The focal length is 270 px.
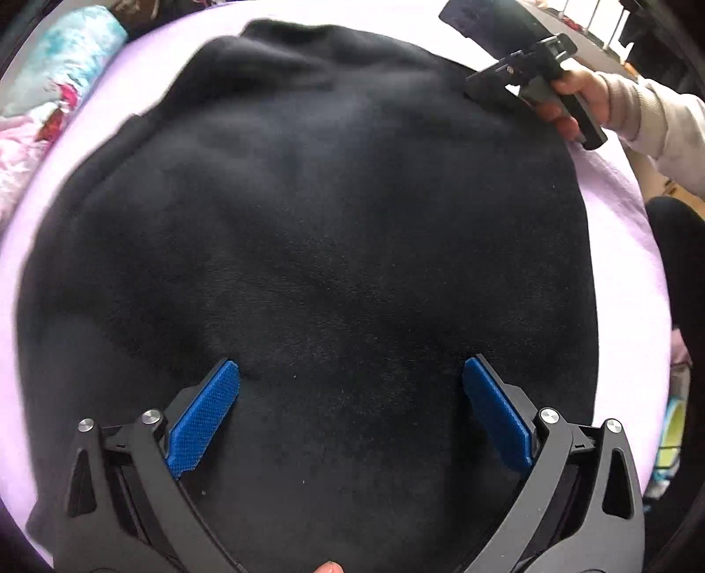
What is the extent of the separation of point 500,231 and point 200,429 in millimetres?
167

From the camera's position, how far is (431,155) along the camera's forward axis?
149 mm

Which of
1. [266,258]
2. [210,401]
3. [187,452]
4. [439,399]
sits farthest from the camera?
[266,258]

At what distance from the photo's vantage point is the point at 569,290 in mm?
121

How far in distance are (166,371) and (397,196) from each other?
0.152 m

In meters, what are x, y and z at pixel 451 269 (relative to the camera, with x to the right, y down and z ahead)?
(0.051, -0.010, 0.127)

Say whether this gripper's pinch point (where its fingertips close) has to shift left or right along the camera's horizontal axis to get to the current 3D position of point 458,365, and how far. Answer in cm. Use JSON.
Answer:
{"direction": "right", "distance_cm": 5.1}

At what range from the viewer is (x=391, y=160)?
147mm

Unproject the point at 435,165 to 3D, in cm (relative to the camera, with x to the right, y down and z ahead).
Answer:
(5.3, -7.4, 14.6)

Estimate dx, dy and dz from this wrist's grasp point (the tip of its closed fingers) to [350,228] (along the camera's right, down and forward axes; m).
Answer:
(0.002, -0.065, 0.004)

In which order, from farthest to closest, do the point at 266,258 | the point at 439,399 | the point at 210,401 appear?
the point at 266,258 → the point at 439,399 → the point at 210,401

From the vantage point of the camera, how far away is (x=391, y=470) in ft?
0.330

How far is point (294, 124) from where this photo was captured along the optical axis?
0.515 ft

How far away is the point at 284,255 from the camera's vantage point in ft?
0.430

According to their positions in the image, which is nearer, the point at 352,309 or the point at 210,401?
the point at 210,401

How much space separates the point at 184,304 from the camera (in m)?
0.123

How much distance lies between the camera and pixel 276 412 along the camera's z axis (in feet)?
0.359

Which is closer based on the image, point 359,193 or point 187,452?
point 187,452

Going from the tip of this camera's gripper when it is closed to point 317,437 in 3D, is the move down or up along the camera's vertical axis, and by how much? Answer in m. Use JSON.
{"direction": "down", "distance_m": 0.030}

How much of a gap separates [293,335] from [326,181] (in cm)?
8.4

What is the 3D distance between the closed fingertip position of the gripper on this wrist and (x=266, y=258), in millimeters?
64

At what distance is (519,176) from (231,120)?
206 millimetres

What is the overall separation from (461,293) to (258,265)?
3.93 inches

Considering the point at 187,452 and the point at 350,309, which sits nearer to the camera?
the point at 187,452

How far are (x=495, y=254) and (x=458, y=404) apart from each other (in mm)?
79

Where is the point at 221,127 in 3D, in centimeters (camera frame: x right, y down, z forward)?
(-9.1, -11.7, 15.8)

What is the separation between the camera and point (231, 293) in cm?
12.6
